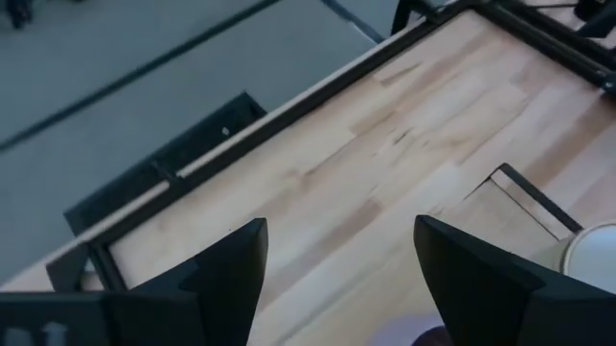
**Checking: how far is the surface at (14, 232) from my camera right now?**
roughly 140.5 centimeters

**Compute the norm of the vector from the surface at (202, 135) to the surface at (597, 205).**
roughly 85.8 centimeters

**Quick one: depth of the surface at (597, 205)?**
roughly 48.5 centimeters

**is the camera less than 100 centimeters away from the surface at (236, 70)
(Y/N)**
N

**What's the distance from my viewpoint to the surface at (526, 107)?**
roughly 57.2 centimeters

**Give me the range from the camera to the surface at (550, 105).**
roughly 57.2 centimeters

